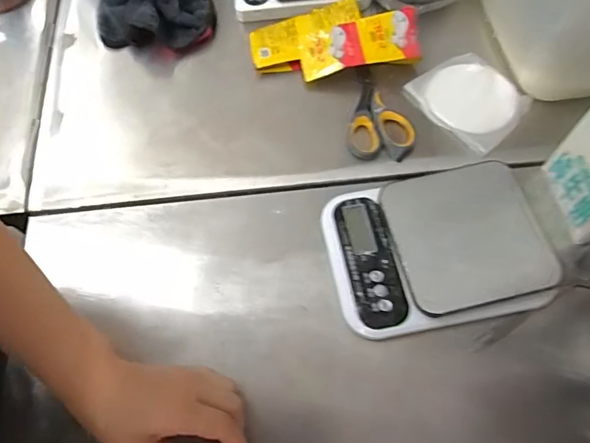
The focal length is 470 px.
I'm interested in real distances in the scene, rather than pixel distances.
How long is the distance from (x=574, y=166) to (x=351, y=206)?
0.211m

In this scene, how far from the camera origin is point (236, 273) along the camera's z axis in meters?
0.473

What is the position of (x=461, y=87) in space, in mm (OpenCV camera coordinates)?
(192, -154, 544)

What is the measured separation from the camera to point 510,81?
1.753 ft

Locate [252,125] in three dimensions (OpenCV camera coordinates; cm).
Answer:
(-4.9, -11.1, 54.6)

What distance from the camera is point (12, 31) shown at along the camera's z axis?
2.028ft

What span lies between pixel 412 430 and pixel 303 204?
0.239m

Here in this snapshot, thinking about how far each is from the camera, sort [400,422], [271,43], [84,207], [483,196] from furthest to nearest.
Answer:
1. [271,43]
2. [84,207]
3. [483,196]
4. [400,422]

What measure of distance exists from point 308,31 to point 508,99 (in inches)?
9.56

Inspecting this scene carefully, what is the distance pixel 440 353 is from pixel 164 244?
0.291m

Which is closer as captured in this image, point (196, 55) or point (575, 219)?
point (575, 219)

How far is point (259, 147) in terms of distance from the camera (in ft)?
1.734

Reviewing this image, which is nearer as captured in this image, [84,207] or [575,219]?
[575,219]

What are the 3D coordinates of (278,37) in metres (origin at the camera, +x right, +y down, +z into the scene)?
(-0.020, -0.225, 0.579)

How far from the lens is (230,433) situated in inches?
14.76

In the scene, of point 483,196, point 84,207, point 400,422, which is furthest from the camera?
point 84,207

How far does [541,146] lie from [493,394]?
0.268 metres

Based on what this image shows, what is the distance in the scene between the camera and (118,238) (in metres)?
0.492

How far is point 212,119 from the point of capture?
1.828 ft

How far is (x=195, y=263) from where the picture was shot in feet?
1.570

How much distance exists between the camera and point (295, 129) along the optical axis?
0.536 metres

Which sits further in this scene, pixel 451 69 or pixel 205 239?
pixel 451 69
